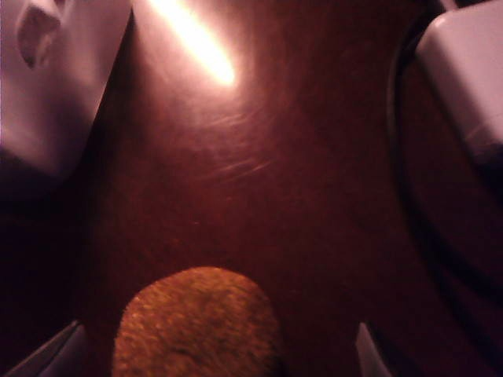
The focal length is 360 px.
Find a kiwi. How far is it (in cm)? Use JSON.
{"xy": [196, 326], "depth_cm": 11.0}
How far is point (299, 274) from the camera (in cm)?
16.5
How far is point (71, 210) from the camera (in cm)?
17.8
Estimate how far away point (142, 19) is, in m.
0.22
